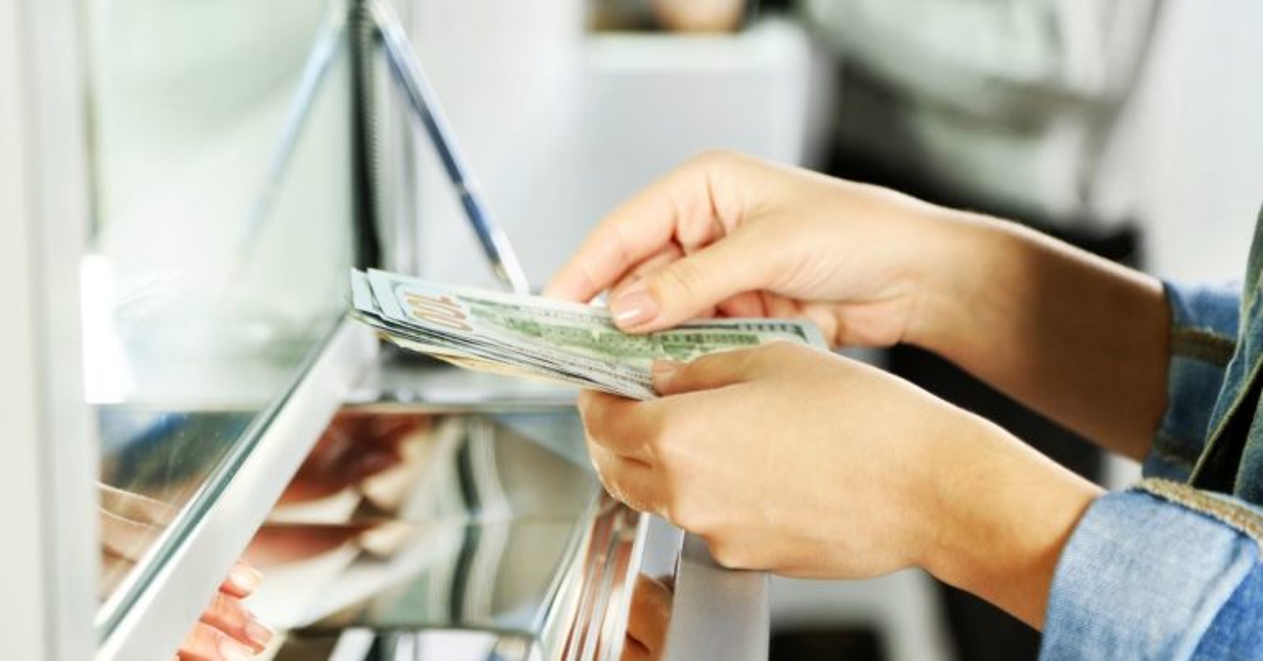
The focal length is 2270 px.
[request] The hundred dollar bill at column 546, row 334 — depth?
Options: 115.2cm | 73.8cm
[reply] 73.8cm
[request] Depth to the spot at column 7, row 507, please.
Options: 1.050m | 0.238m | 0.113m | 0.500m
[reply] 0.500m
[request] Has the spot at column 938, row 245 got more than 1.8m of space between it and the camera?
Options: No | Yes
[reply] No
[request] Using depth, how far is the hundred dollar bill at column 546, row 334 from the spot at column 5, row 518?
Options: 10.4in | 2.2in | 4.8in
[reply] 10.4in
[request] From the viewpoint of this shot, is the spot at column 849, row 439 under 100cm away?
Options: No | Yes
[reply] Yes
